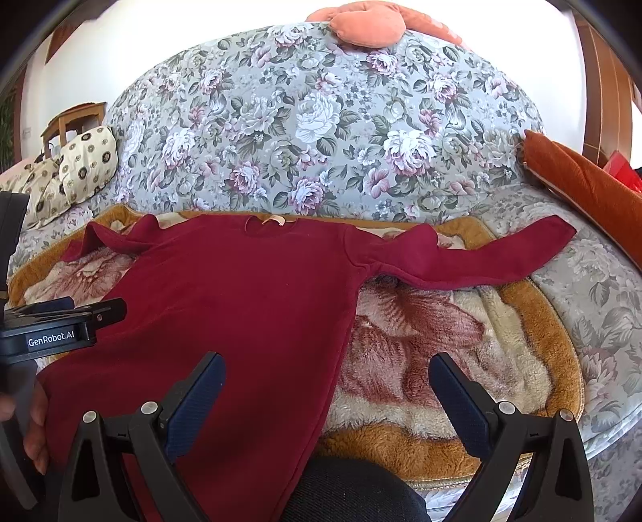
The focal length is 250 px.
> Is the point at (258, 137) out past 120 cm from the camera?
Nope.
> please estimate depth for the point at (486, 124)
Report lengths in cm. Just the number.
40.1
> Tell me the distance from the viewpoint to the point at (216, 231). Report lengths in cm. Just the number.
40.3
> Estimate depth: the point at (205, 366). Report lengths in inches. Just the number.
3.6
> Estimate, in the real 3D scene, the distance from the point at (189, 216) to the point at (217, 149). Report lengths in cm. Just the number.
18.2
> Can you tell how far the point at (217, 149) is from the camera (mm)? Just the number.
506
